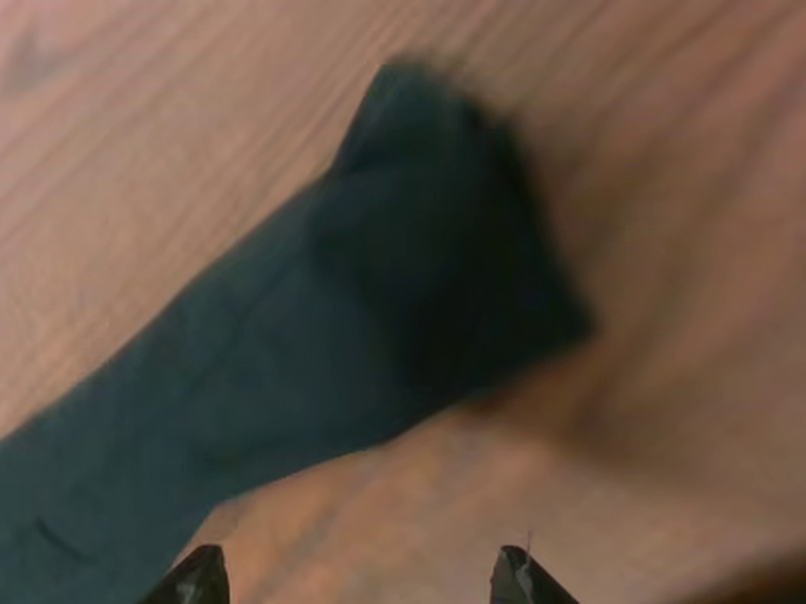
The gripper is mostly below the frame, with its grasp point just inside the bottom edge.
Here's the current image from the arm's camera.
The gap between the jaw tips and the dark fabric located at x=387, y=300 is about 4 inches.
